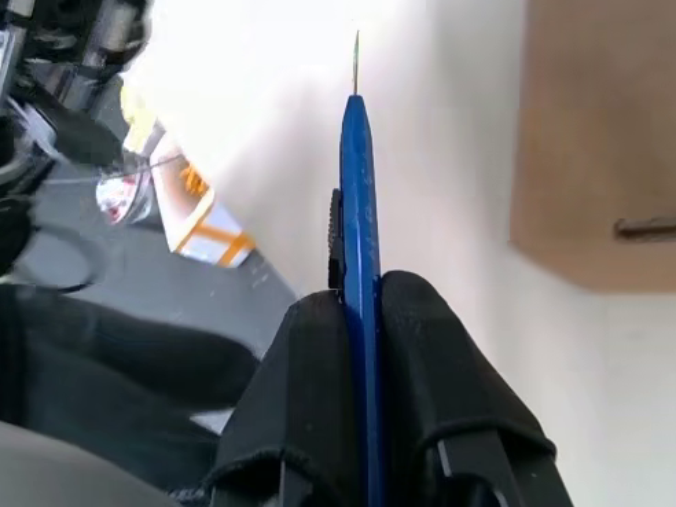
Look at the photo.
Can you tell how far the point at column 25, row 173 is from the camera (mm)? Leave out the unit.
328

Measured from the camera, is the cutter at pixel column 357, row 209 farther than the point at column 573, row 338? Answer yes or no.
No

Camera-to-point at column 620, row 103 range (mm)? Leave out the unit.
137

